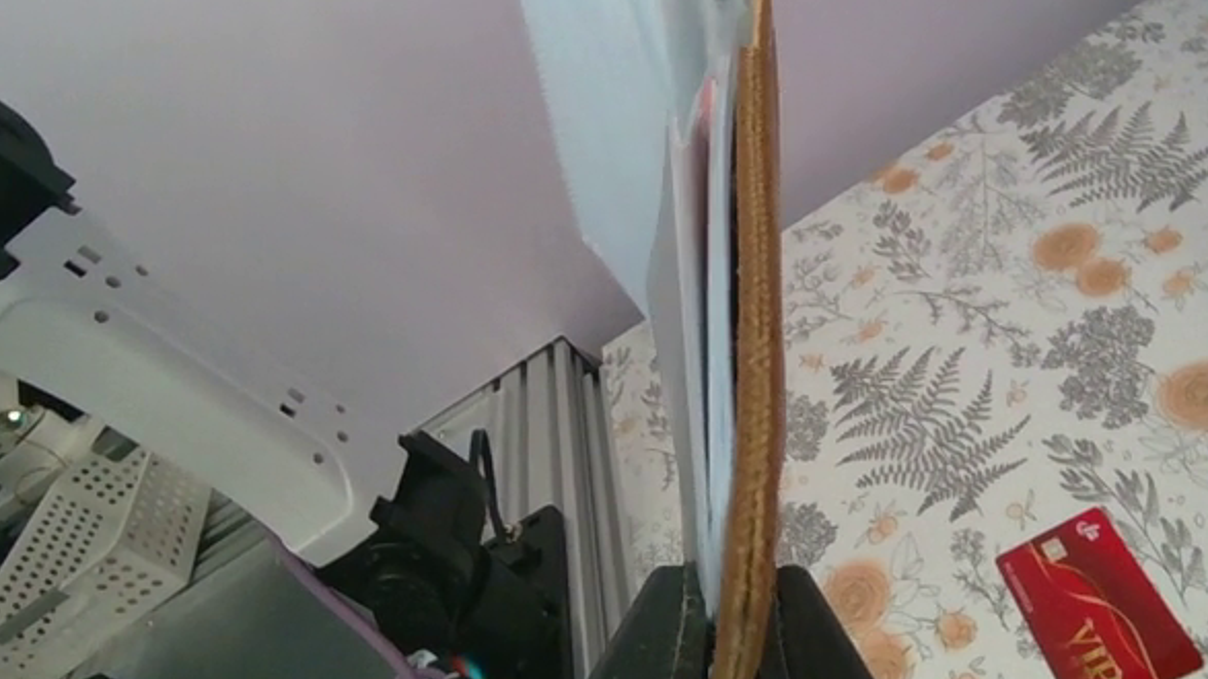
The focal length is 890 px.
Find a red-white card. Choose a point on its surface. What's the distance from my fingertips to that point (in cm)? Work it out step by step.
Where the fingertips would meet: at (741, 612), depth: about 9.5 cm
Red-white card: at (1116, 645), depth: about 35.8 cm
Forward = object depth - fingertip depth = 35.8 - 9.5 = 26.3 cm
Right of the fingertips: about 15.8 cm
Down from the fingertips: about 10.8 cm
Total distance = sqrt(forward^2 + right^2 + down^2) = sqrt(26.3^2 + 15.8^2 + 10.8^2) = 32.5 cm
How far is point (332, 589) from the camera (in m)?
0.446
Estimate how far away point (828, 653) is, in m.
0.071
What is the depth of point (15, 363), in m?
0.351
